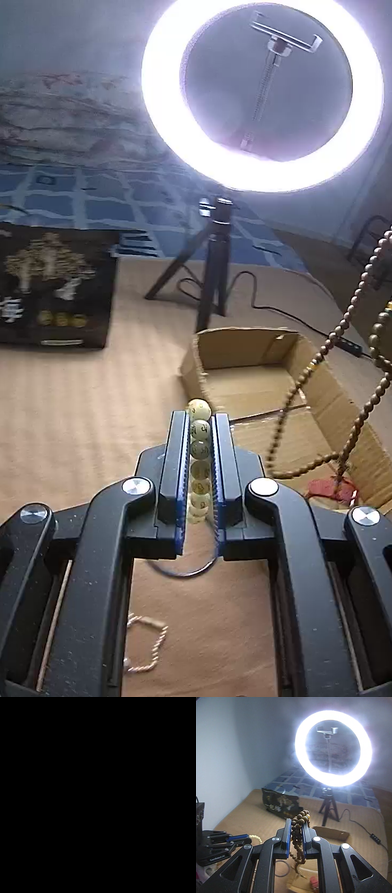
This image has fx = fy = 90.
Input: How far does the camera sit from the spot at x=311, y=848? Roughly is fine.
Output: That's 3 in.
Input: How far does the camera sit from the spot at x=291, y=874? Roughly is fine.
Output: That's 9 in.
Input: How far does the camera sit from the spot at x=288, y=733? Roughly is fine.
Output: That's 40 in.
